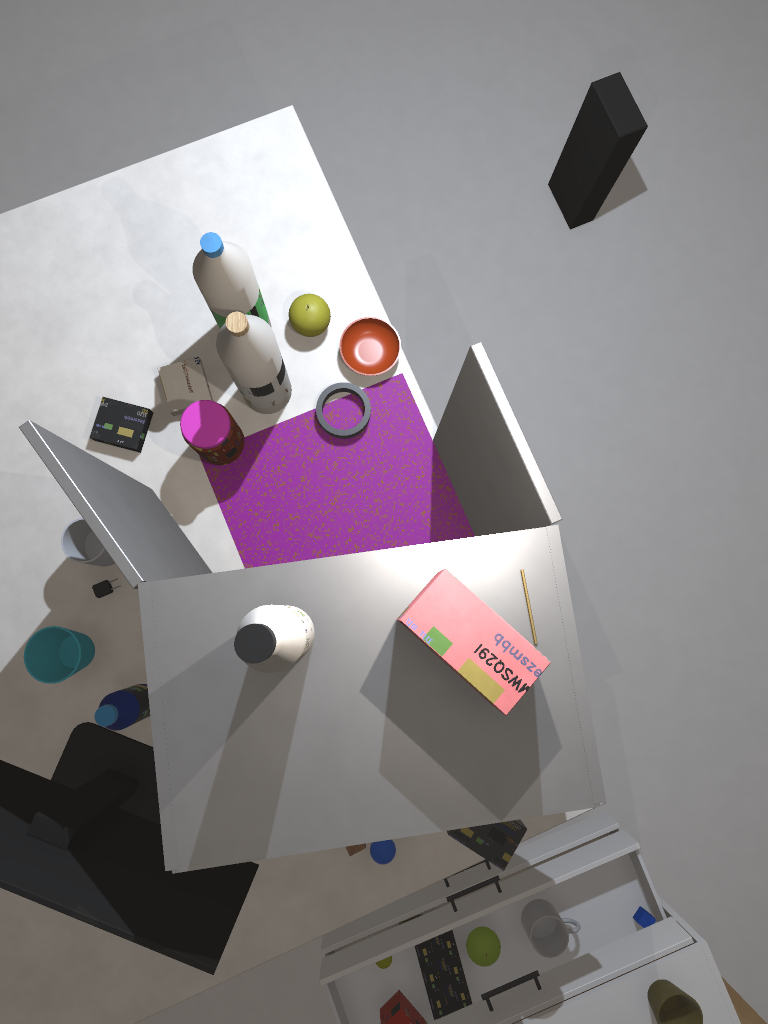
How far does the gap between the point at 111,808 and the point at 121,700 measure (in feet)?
0.517

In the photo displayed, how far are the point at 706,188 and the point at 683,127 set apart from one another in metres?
0.226

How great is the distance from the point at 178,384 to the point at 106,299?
22.2cm

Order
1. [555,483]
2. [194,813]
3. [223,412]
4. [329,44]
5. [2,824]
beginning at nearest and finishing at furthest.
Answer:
[194,813]
[2,824]
[223,412]
[555,483]
[329,44]

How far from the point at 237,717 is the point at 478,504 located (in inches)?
20.85

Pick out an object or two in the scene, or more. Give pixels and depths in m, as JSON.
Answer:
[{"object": "plug", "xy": [103, 588], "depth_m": 1.222}]

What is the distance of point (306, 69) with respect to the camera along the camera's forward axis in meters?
2.391

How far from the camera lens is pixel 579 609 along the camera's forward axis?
2175 mm

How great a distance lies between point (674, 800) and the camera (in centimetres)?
210.7

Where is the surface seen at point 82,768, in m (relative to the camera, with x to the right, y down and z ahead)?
(-0.498, 0.424, 1.191)

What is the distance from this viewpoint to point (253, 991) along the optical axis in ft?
6.592

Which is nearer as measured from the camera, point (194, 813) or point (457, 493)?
point (194, 813)

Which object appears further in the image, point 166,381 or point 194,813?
point 166,381

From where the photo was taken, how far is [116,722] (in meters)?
1.070

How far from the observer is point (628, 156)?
6.579ft

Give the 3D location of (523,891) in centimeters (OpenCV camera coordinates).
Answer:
(31.3, 85.0, 161.5)

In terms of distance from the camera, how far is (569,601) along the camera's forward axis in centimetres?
78.8

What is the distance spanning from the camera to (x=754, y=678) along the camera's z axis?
85.04 inches
